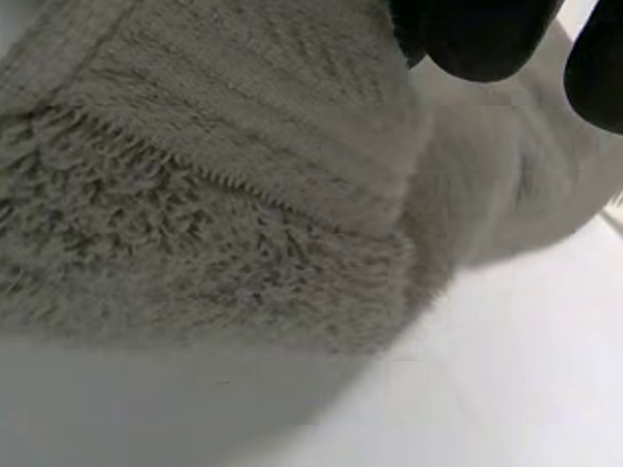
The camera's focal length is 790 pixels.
1. Determine whether pixel <172, 384> is located at a distance greater than 40 centimeters from the camera. Answer yes or no.
no
2. Depth estimate for pixel <324, 404>, please. I need it in centimetres. Digits only.
21.2
3. Is pixel <268, 410> further back in the scene than pixel <492, 354>? Answer yes or no.
no
4. How far from the camera would you say pixel <398, 370> is (centimetres)? Digits only.
23.1
5. In three-dimensional space, how far apart are pixel <324, 404> and pixel <398, 370> (centimetres)? Digits only.
2.9
